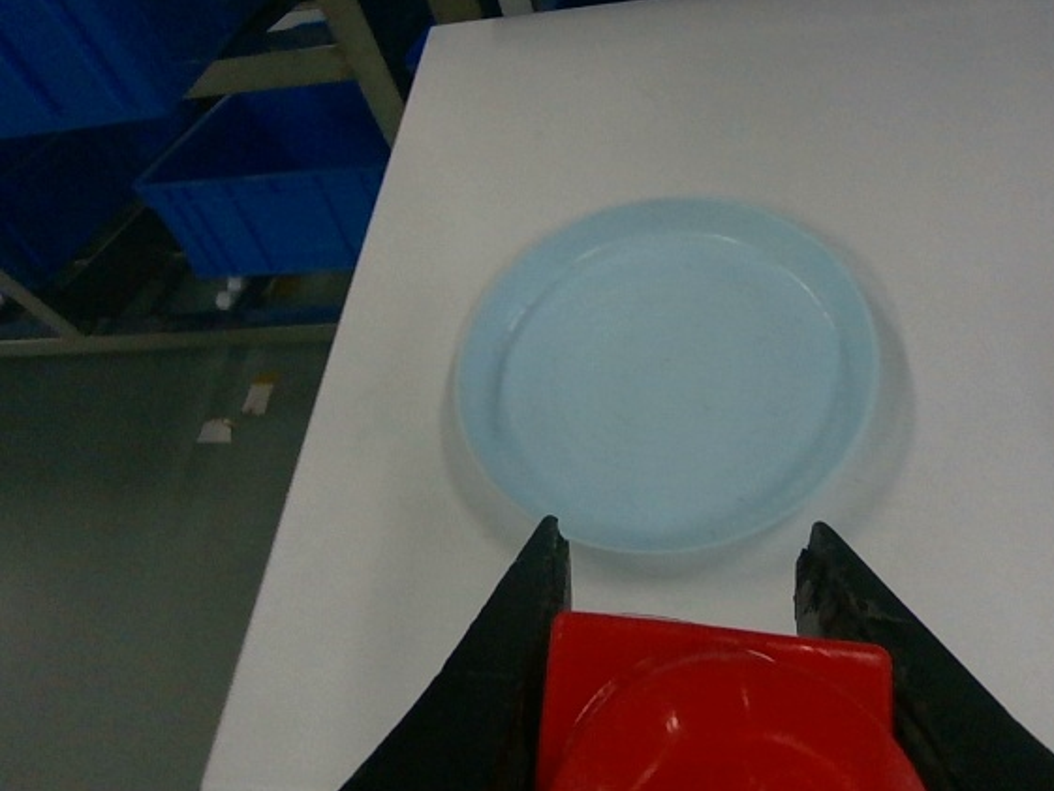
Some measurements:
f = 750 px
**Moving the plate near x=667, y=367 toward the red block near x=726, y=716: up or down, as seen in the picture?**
down

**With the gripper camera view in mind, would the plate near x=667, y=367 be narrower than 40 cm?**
Yes

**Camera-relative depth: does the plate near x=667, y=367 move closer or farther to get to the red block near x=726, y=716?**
closer

